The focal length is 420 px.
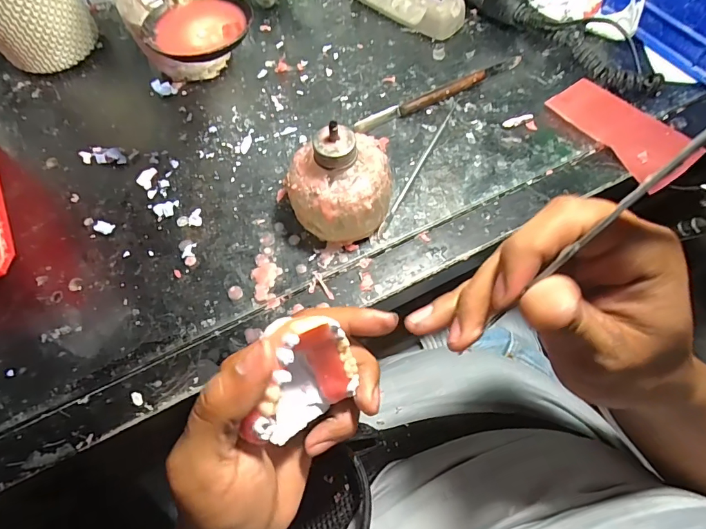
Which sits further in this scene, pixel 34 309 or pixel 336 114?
pixel 336 114

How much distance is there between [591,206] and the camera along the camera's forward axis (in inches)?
6.71

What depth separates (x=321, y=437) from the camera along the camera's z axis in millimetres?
235

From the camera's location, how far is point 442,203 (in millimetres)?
339

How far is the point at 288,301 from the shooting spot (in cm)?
30.9

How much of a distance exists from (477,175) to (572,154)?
0.09 metres

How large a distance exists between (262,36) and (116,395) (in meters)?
0.36

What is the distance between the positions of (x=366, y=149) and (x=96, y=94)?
28.6 centimetres

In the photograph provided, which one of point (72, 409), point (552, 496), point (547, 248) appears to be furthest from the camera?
point (72, 409)

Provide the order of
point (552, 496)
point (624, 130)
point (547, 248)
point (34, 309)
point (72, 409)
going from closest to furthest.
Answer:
point (547, 248), point (552, 496), point (72, 409), point (34, 309), point (624, 130)

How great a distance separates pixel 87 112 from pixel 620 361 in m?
0.46

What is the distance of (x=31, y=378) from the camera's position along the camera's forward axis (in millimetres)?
286

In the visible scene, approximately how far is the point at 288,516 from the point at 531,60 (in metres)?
0.44

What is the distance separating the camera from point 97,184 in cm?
35.6

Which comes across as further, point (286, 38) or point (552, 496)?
point (286, 38)

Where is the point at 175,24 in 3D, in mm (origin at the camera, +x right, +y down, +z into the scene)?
(-120, -163, 287)

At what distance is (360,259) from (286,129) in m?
0.14

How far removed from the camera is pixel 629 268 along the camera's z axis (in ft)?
0.58

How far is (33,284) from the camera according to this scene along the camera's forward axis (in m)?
0.32

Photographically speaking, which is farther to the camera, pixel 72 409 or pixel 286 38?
pixel 286 38

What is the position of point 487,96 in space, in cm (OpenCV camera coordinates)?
(12.3, -15.4, 38.7)

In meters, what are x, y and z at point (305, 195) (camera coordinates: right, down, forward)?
(-0.033, -0.048, 0.291)

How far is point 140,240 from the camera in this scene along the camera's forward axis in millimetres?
332
